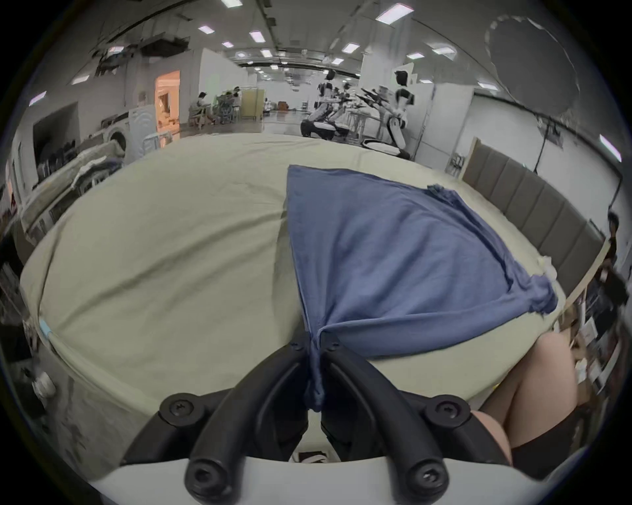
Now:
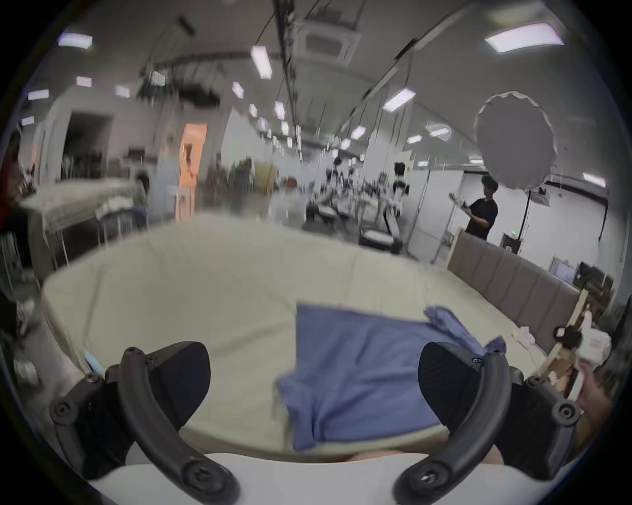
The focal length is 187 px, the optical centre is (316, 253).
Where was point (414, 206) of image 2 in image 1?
[420, 123]
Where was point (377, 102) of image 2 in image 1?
[369, 17]
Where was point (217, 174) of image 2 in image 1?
[199, 111]
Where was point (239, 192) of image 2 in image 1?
[226, 124]
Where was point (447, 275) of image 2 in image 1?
[462, 185]
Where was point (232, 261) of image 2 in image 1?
[205, 168]
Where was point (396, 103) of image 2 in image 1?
[392, 17]
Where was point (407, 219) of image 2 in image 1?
[413, 133]
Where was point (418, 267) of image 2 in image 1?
[431, 171]
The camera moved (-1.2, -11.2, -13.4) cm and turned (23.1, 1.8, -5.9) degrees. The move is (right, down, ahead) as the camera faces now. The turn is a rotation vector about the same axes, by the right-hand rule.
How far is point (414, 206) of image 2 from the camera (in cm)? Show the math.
Match in image 1: (420, 123)
Lens distortion: too large to triangulate
Estimated depth ~ 359.9 cm
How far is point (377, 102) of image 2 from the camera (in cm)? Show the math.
Match in image 1: (369, 17)
Lens distortion: too large to triangulate
Estimated depth ~ 543.2 cm
